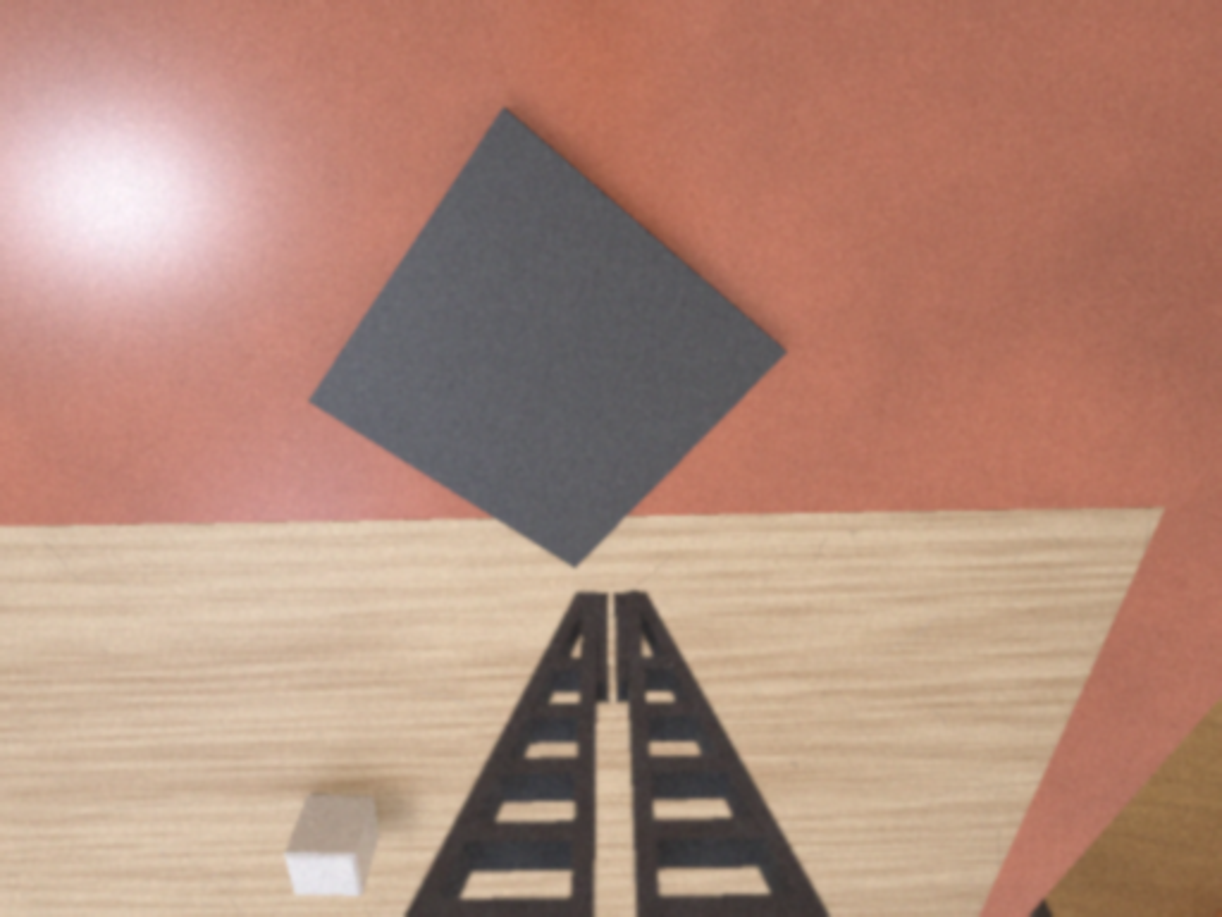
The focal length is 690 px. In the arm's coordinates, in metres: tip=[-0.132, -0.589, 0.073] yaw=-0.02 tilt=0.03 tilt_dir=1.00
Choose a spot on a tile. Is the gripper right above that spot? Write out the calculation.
Tile: at (542, 349)
Going straight down, the gripper lands at: (602, 351)
Gap right in the image ~ -0.018 m
Gap up in the image ~ 0.001 m
Image right, in the arm's axes = (cos(yaw), sin(yaw)) = (cos(-0.02), sin(-0.02)) = (1.000, -0.020)
Image up, in the arm's axes = (-sin(yaw), cos(yaw)) = (0.020, 1.000)
Move = gap right * image right + gap up * image up = -0.018 * (1.000, -0.020) + 0.001 * (0.020, 1.000) = (-0.018, 0.001) m
New position = tip + move = (-0.132, -0.589) + (-0.018, 0.001) = (-0.150, -0.588) m
Distance to move = sqrt((-0.018)**2 + 0.001**2) = 0.018 m
Lined up (within 0.02 m)? 0.018 < 0.02, so yes
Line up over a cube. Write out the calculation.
Cube: at (332, 846)
Going straight down, the gripper lands at: (602, 351)
Gap right in the image ~ -0.119 m
Gap up in the image ~ -0.210 m
Image right, in the arm's axes = (cos(yaw), sin(yaw)) = (cos(-0.02), sin(-0.02)) = (1.000, -0.020)
Image up, in the arm's axes = (-sin(yaw), cos(yaw)) = (0.020, 1.000)
Move = gap right * image right + gap up * image up = -0.119 * (1.000, -0.020) + (-0.210) * (0.020, 1.000) = (-0.123, -0.208) m
New position = tip + move = (-0.132, -0.589) + (-0.123, -0.208) = (-0.255, -0.797) m
Distance to move = sqrt((-0.123)**2 + (-0.208)**2) = 0.242 m
Lined up before moving (within 0.02 m)? 0.242 >= 0.02, so no
